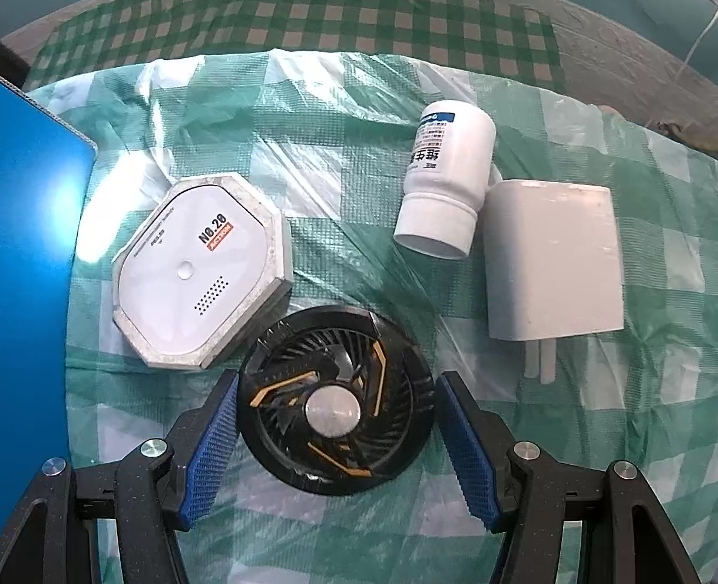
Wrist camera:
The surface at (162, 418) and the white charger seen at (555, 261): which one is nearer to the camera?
white charger seen at (555, 261)

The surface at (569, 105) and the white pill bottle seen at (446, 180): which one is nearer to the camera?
white pill bottle seen at (446, 180)

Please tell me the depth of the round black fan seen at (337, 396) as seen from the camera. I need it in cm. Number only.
9.7

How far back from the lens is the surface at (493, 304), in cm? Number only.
11.6

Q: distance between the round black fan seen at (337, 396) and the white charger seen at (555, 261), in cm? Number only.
7.7

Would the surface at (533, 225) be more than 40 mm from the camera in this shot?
Yep.

